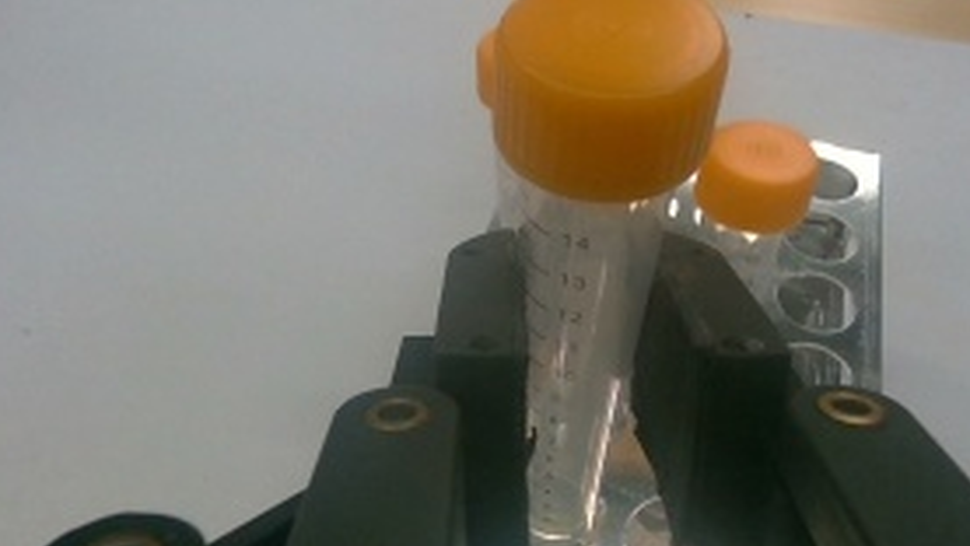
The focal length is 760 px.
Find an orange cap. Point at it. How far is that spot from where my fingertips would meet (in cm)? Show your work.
Where the fingertips would meet: at (584, 348), depth ≈ 11.2 cm
Orange cap: at (758, 173), depth ≈ 13.1 cm
Forward = object depth - fingertip depth = 13.1 - 11.2 = 1.9 cm
Right of the fingertips ≈ 3.2 cm
Down from the fingertips ≈ -2.9 cm
Straight-line distance = √(forward² + right² + down²) = √(1.9² + 3.2² + (-2.9)²) = 4.7 cm
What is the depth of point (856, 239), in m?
0.199
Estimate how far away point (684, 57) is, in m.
0.065
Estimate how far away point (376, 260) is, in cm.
29.4
